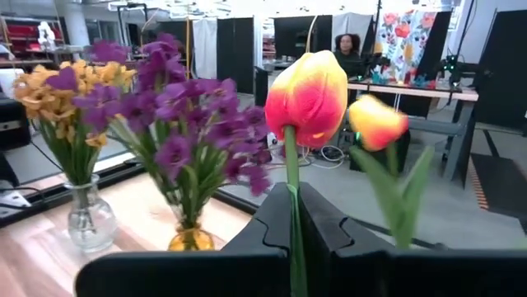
Prompt: Determine whether the orange tulip located at (306, 103) is narrower than 8 centimeters. Answer in JSON.
Response: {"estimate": true}

Prompt: dist the amber vase located at (193, 239) to the orange tulip located at (306, 103), in cm? Answer in JSON.
Response: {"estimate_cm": 30.7}

Prompt: Which has the larger distance to the camera, the orange tulip located at (306, 103) or the amber vase located at (193, 239)? Answer in JSON.
Response: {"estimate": "amber vase"}

